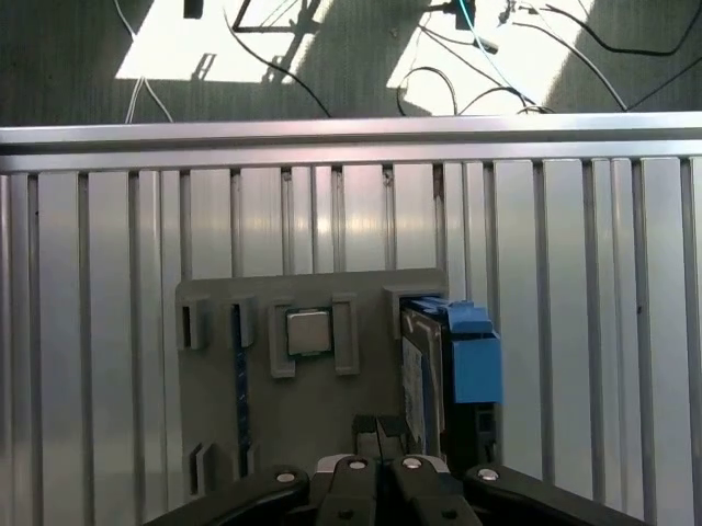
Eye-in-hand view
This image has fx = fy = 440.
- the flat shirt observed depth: no flat shirt visible
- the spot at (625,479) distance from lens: 339 millimeters
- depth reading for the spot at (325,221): 342 millimeters
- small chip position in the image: (309,332)
